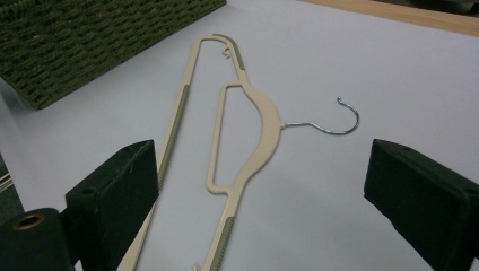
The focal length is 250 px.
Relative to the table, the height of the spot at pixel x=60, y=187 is 0 cm.
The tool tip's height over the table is 11 cm.
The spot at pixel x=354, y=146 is 0 cm above the table.
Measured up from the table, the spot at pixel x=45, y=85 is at 3 cm.
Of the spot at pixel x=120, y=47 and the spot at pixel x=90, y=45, the spot at pixel x=120, y=47 is lower.
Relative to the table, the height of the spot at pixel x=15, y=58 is 7 cm.
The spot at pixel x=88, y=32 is 6 cm above the table.
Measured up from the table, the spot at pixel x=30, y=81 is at 4 cm.
